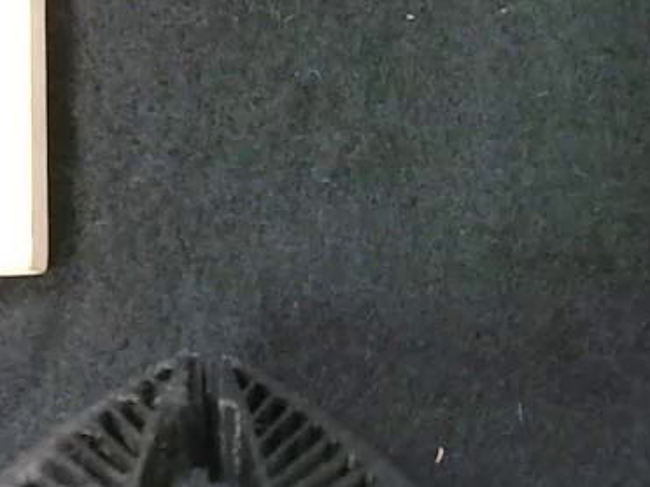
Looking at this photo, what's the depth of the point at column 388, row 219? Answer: Approximately 14.6 centimeters
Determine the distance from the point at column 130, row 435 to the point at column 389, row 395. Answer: Approximately 5.1 centimeters
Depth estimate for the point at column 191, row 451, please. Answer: Approximately 12.4 centimeters
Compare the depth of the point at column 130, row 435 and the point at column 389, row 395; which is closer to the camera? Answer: The point at column 130, row 435
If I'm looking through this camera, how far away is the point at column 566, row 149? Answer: Approximately 14.9 centimeters
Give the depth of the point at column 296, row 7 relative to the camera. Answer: Approximately 15.0 centimeters
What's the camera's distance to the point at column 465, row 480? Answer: Approximately 14.0 centimeters
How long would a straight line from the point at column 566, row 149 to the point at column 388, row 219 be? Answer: Approximately 3.4 centimeters
